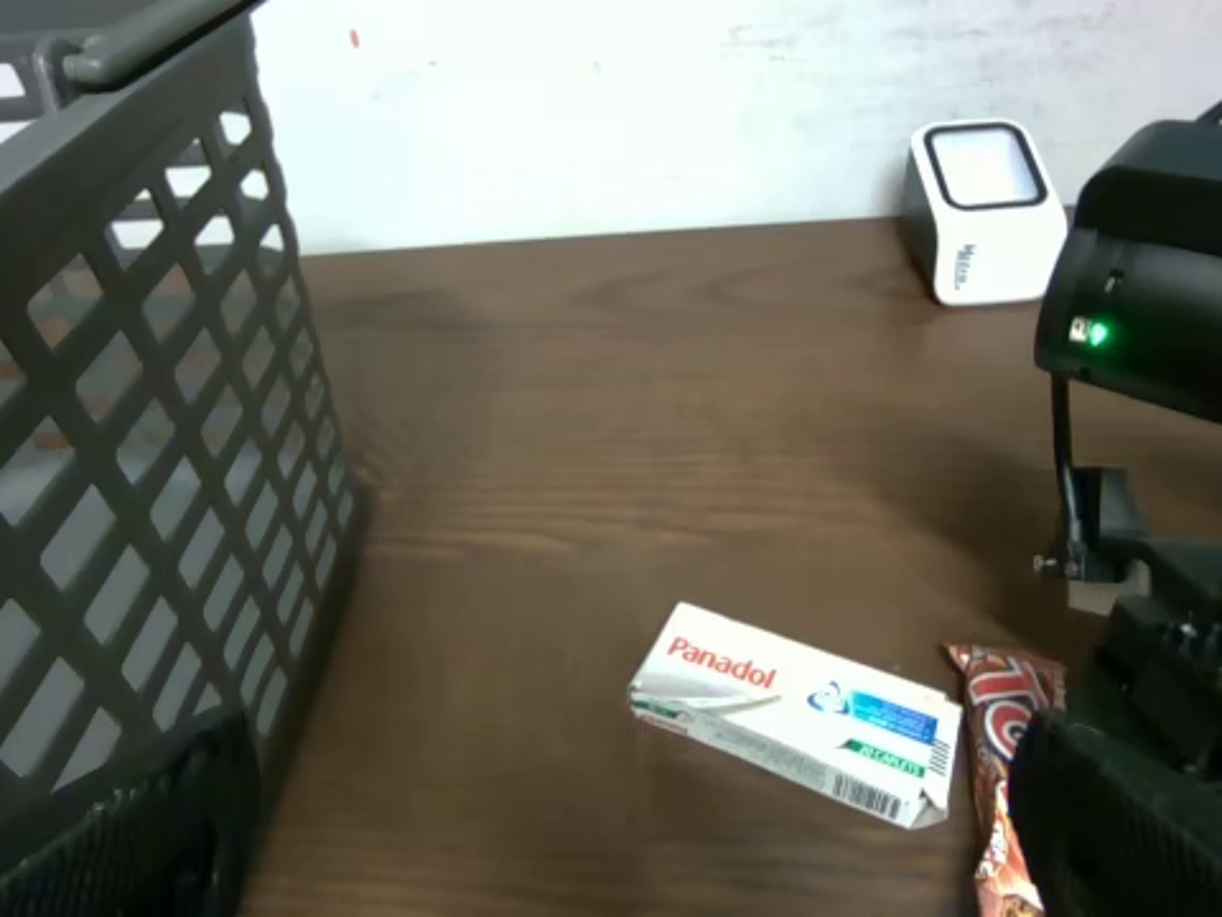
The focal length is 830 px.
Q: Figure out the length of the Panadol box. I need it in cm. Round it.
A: about 13cm
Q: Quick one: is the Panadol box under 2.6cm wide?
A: no
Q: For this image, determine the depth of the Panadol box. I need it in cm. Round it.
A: about 33cm
